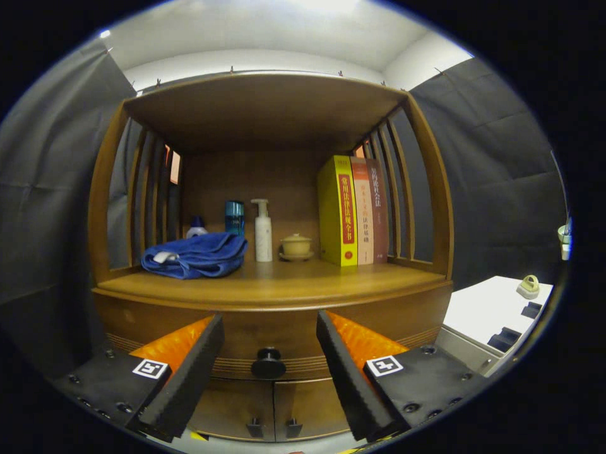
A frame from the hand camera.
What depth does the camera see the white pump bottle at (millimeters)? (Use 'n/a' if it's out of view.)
544 millimeters

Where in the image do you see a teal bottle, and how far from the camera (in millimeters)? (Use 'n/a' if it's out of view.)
(233, 217), 510 millimeters

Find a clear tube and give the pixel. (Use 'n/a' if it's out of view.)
n/a

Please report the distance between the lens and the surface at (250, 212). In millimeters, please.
585 millimeters

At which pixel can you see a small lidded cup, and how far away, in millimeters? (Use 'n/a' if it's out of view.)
(297, 246), 508 millimeters

